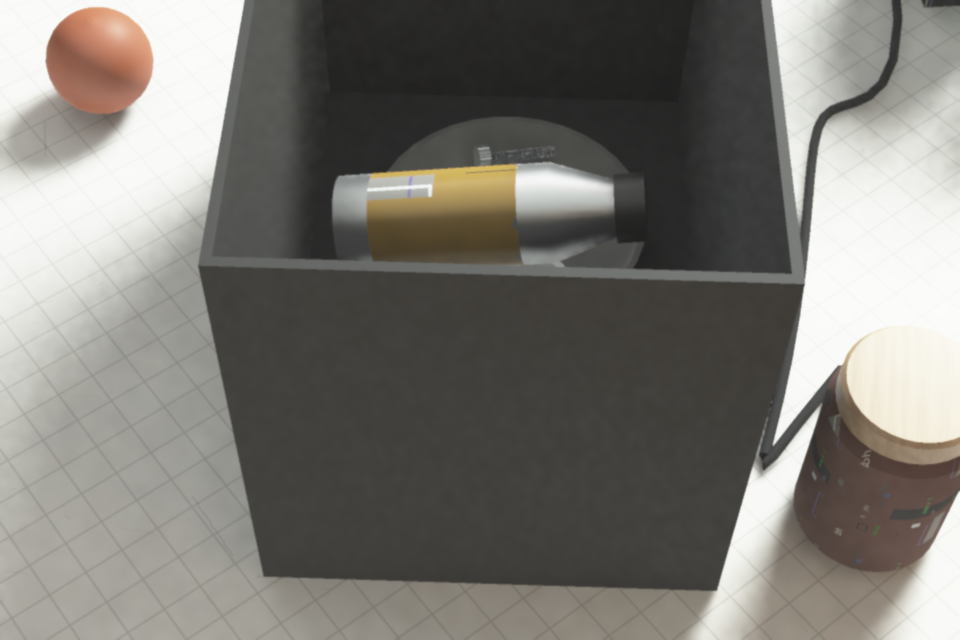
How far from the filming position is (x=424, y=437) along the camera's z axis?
60.2 centimetres

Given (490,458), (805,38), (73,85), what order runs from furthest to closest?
(805,38), (73,85), (490,458)

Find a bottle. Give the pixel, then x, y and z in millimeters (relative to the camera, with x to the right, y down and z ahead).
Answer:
[485, 214], at (2, -45, 669)

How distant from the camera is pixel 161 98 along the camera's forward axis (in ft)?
2.86

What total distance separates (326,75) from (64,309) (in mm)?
189

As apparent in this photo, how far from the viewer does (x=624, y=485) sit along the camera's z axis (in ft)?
2.05

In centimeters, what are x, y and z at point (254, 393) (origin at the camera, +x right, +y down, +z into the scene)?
(-8.3, 2.7, 58.1)

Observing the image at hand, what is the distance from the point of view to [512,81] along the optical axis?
0.86 metres

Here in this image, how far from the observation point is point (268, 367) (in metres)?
0.57

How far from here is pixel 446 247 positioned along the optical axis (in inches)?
26.60

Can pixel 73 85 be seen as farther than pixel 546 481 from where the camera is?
Yes

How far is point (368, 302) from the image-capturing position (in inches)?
21.05

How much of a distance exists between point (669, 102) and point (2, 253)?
1.193 ft

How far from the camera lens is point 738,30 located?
0.66m

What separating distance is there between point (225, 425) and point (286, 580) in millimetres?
88

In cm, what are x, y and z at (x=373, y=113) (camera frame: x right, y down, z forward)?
(-5.8, -11.3, 86.3)

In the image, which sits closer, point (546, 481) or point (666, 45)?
point (546, 481)

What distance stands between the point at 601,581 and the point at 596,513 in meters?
0.06

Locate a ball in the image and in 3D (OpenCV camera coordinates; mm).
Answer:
(99, 60), at (-198, -135, 821)
